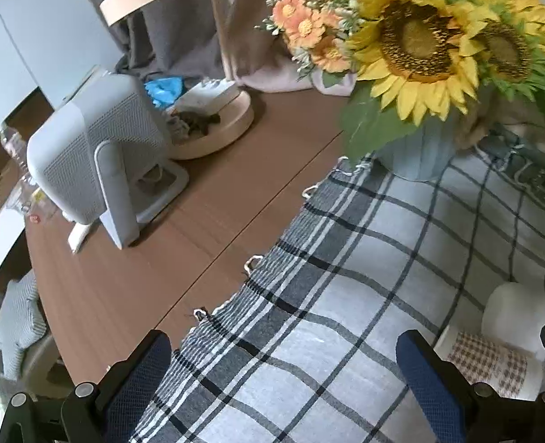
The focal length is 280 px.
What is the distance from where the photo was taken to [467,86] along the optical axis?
10.9 centimetres

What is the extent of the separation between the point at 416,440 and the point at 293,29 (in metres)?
0.326

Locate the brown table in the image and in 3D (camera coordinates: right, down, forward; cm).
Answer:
(152,273), at (-14.5, 5.9, 30.4)

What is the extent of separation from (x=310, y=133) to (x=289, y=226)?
0.173 metres

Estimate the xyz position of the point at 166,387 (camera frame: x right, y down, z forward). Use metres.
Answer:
(-0.107, 0.158, 0.219)

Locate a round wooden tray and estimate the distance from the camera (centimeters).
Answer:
(215, 130), 38.9 centimeters

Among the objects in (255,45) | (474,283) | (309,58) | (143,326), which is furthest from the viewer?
(255,45)

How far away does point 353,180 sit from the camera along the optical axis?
0.320 m

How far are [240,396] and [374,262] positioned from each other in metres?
0.178

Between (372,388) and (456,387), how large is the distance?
0.163 meters

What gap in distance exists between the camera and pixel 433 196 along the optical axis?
0.936ft

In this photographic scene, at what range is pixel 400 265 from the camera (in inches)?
9.71

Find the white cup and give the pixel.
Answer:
[519,316]

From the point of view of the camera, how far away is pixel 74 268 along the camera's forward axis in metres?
0.339

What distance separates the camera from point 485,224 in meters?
0.250

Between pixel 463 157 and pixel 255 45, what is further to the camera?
pixel 255 45

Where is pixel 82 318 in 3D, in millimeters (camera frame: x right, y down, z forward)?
(-256, 120, 287)

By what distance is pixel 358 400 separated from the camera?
184 mm

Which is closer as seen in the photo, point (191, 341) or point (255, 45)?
point (191, 341)

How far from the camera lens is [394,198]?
0.294 m
